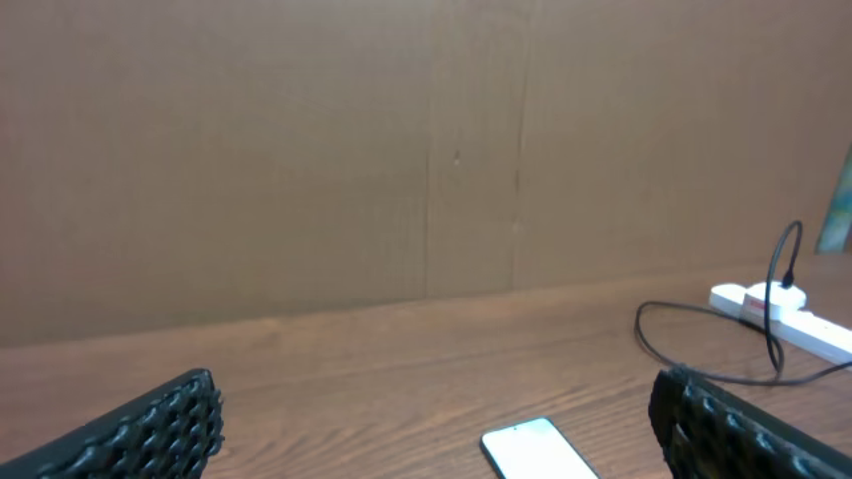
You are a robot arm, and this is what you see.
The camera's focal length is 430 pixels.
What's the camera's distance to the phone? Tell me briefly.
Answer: The distance between the lens and the phone is 0.382m.
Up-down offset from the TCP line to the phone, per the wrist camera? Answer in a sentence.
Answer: To bring the jaws onto the phone vertically in the wrist view, the gripper should travel 0.266m down.
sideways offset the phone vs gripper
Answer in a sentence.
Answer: I need to move sideways to line up with the phone, and the move is 0.092m to the right.
